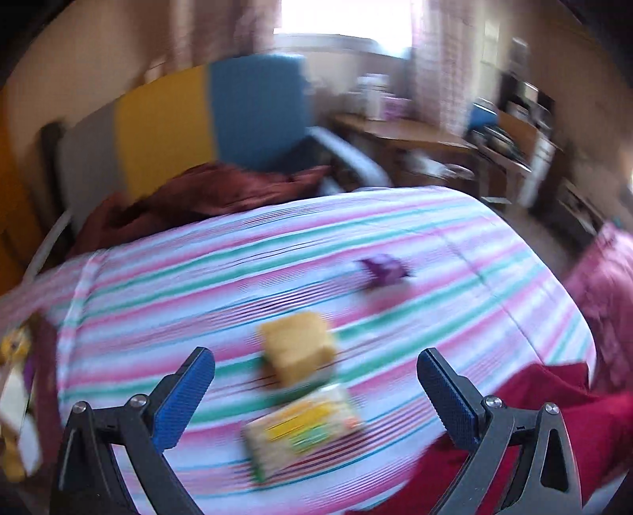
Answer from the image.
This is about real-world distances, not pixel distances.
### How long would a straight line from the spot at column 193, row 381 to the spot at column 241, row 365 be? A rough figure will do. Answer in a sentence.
The actual distance between the spot at column 193, row 381 and the spot at column 241, row 365 is close to 0.16 m.

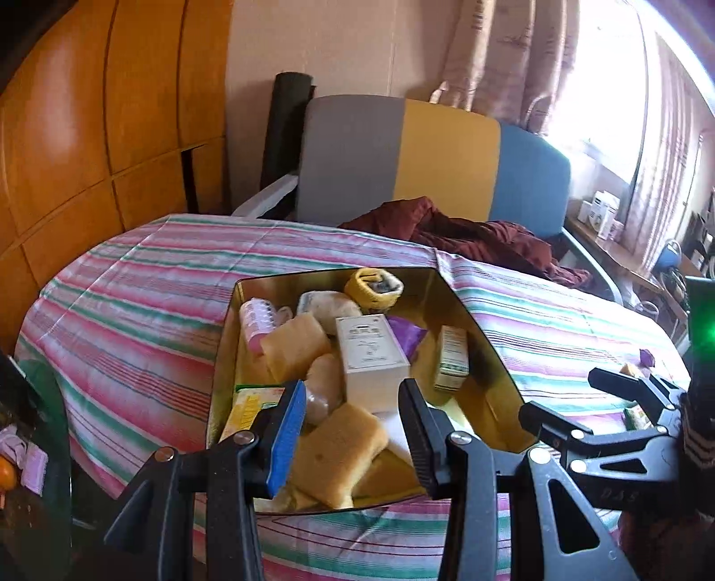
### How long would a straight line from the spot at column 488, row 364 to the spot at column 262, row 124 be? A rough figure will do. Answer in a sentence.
The actual distance between the spot at column 488, row 364 and the spot at column 262, row 124 is close to 1.41 m.

